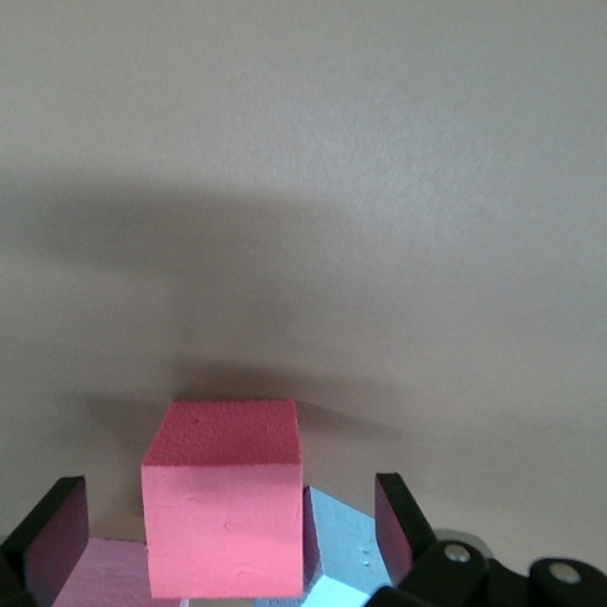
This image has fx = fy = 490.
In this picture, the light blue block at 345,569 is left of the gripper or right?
right
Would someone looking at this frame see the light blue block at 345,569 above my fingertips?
no
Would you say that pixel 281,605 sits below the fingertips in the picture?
yes
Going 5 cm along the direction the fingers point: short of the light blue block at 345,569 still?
no
